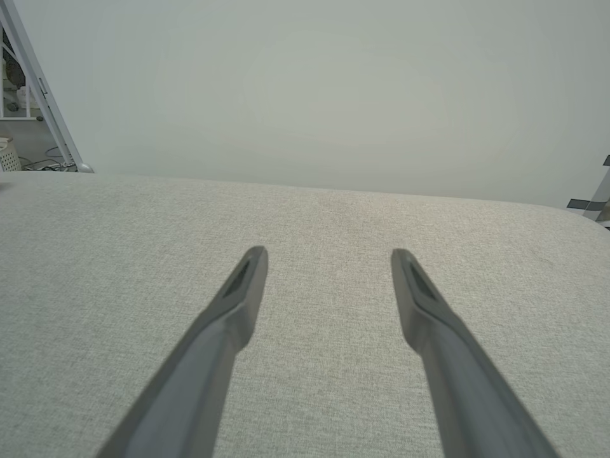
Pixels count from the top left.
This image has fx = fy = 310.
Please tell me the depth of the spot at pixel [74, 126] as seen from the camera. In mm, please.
From where the picture was taken, the spot at pixel [74, 126] is about 768 mm away.
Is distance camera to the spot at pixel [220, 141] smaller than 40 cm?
no
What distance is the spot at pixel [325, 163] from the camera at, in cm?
The spot at pixel [325, 163] is at a depth of 64.9 cm.
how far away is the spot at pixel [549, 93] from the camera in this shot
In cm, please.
The spot at pixel [549, 93] lies at roughly 47.5 cm from the camera.
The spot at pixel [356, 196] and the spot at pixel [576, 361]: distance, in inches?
The distance separating the spot at pixel [356, 196] and the spot at pixel [576, 361] is roughly 11.8 in.
